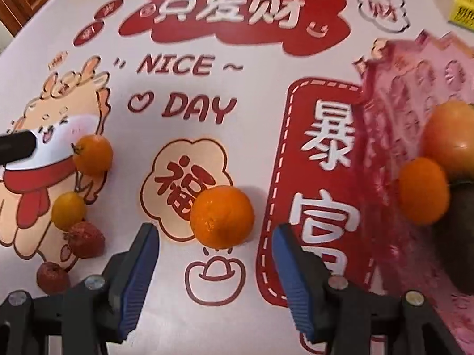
1. width of the tangerine at (x=222, y=212)?
approximately 43 millimetres
2. Distance of the tangerine at (x=222, y=212) from the lens?
approximately 173 millimetres
3. If I'm looking through this camera, how far away is the pink plastic tray?
approximately 177 millimetres
4. How far from the pink plastic tray at (x=414, y=75) is the tangerine at (x=222, y=212)?
approximately 192 millimetres
